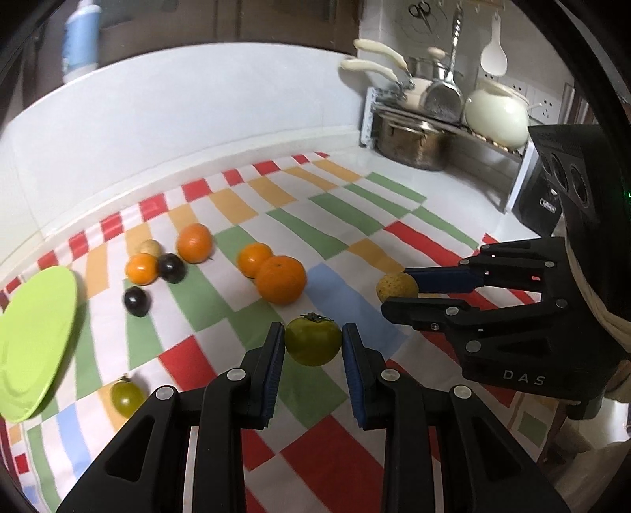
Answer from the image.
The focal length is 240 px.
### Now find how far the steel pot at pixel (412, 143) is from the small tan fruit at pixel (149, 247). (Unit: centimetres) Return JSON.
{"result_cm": 52.4}

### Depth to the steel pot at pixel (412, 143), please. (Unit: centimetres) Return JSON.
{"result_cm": 45.3}

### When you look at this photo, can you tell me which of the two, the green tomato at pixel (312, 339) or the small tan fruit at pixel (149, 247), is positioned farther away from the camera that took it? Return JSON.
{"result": "small tan fruit"}

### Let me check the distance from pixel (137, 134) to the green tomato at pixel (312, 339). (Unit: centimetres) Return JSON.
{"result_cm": 36.2}

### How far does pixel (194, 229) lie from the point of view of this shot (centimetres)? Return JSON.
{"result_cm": 21.5}

